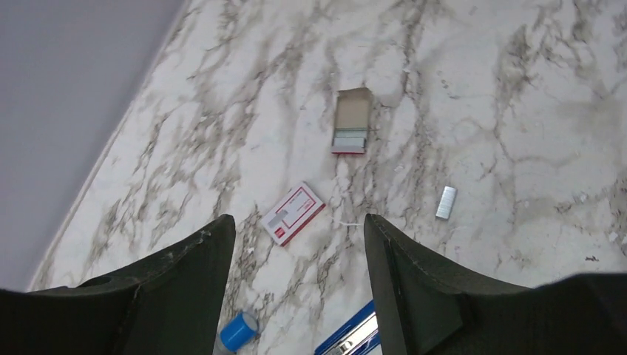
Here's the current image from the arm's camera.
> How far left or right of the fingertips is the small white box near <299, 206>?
0.011 metres to the left
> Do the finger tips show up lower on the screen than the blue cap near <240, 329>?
no
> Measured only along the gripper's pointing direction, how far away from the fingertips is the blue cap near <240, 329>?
0.012 metres
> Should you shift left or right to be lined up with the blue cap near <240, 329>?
left
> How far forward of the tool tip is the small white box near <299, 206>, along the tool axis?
0.127 metres
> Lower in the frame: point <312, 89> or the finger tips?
the finger tips
